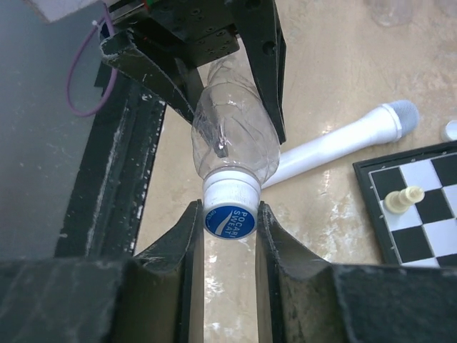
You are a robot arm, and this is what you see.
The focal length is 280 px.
<question>Considering the white microphone and the cap at (230, 191), which is farther from the gripper's fingertip position?</question>
<answer>The white microphone</answer>
<question>the move from the white microphone at (390, 121) to the bottle at (235, 143) in camera left/right, up/down, forward/back?</question>
<answer>7 in to the left, 2 in down, 6 in back</answer>
